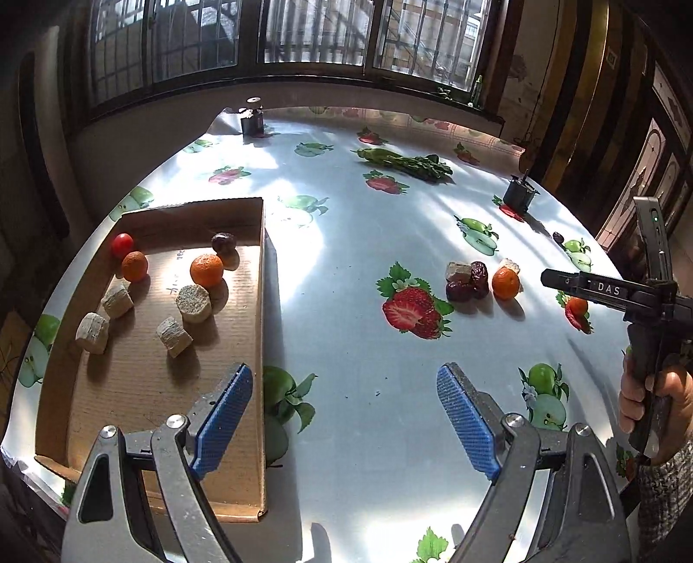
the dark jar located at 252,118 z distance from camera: 0.516 m
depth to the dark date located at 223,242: 0.251 m
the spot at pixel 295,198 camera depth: 0.355 m
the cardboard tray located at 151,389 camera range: 0.159 m
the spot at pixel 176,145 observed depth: 1.087 m
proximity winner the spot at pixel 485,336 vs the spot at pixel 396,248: The spot at pixel 485,336
